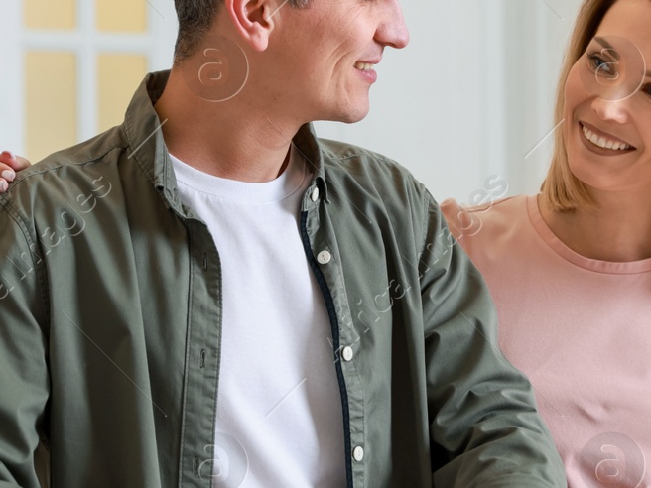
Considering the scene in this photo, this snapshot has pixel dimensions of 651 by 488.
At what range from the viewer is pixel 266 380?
4.88 feet

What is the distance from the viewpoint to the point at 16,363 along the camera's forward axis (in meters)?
1.39

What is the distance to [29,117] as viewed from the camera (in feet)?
9.92

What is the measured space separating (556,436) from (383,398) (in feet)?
1.03

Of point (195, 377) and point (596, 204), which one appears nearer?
point (195, 377)

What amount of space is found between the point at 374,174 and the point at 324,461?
0.30 metres

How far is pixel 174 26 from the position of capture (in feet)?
10.3

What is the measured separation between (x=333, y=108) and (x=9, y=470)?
1.41ft

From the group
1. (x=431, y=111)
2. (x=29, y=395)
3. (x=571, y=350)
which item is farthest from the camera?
(x=431, y=111)

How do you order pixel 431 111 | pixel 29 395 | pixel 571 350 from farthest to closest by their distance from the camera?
pixel 431 111 > pixel 571 350 > pixel 29 395

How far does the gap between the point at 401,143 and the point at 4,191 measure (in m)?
1.93

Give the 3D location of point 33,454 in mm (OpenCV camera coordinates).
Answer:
(-233, 168, 1379)

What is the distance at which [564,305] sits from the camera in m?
1.86

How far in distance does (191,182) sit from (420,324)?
0.25m

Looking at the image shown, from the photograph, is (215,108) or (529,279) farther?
(529,279)

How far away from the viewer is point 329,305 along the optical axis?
153 cm

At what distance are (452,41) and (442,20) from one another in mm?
47

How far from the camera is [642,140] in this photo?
182 cm

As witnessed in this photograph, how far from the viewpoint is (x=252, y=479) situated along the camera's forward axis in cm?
147

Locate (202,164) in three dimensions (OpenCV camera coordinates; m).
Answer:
(-0.11, -0.07, 1.56)

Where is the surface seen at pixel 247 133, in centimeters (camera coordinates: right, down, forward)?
(-7, -10, 155)

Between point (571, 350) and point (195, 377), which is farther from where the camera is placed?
point (571, 350)

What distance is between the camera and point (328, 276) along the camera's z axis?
1534mm
